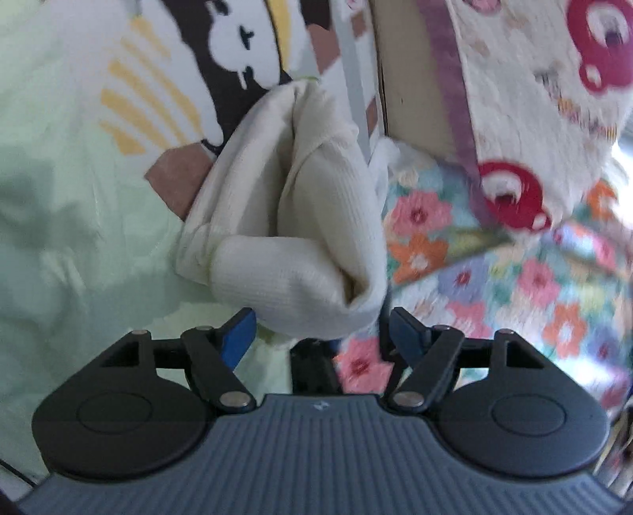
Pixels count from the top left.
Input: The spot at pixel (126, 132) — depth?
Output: 0.141 meters.
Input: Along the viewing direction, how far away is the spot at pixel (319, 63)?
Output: 0.312 meters.
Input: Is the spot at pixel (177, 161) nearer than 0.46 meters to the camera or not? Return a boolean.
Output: True
